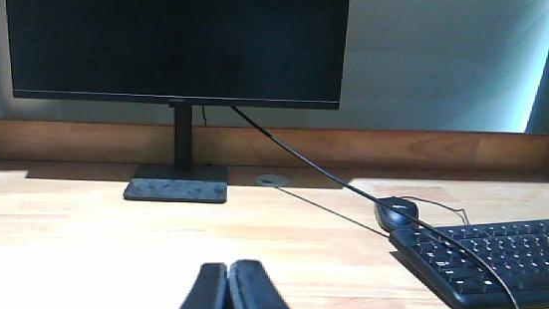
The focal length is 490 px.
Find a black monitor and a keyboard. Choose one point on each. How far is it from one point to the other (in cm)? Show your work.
Black monitor: at (175, 25), depth ~ 77.3 cm
Keyboard: at (508, 251), depth ~ 62.5 cm
Offset in the image plane ~ 54.5 cm
Depth offset = 77.3 - 62.5 = 14.8 cm
Straight-line distance = sqrt(offset in the image plane**2 + depth offset**2) = sqrt(54.5**2 + 14.8**2) = 56.5 cm
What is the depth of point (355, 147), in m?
1.010
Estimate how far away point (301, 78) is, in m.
0.796
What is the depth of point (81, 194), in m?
0.824
